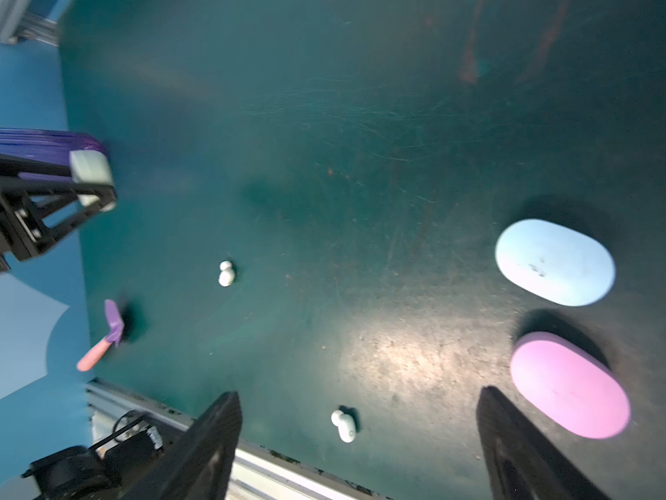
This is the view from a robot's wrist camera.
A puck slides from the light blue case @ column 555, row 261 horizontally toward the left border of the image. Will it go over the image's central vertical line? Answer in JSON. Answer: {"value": "yes"}
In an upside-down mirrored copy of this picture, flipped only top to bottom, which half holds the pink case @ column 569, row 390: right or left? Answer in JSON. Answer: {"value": "right"}
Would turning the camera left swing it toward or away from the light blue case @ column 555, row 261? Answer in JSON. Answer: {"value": "away from"}
